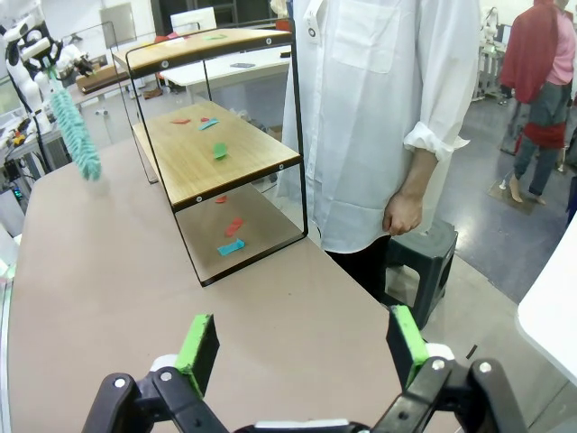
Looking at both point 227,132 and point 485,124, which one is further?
point 485,124

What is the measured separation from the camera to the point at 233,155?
49.3 centimetres

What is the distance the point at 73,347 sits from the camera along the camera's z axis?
1.347 ft

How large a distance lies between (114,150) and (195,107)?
1.514ft

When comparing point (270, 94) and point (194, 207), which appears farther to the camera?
point (270, 94)

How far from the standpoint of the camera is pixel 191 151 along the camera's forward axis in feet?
1.72

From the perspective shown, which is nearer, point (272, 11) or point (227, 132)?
point (227, 132)

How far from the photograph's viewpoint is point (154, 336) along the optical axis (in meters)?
0.43

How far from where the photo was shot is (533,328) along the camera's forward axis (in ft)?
1.22

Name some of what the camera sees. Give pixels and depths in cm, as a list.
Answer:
- shelf (215,152): 50.2 cm
- grey stool (424,258): 113.7 cm
- duster (75,131): 67.5 cm

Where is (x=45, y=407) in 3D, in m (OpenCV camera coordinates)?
(-0.360, 0.270, 0.324)

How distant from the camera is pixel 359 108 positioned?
57.3cm

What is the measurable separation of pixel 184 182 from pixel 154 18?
620.3cm

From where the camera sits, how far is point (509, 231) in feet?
5.55

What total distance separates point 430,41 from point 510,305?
53.94 inches

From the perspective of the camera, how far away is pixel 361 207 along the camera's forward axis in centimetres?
68.6

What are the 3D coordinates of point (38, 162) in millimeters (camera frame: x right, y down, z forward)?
(-1989, -483, 2000)

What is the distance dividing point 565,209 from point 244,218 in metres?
2.42
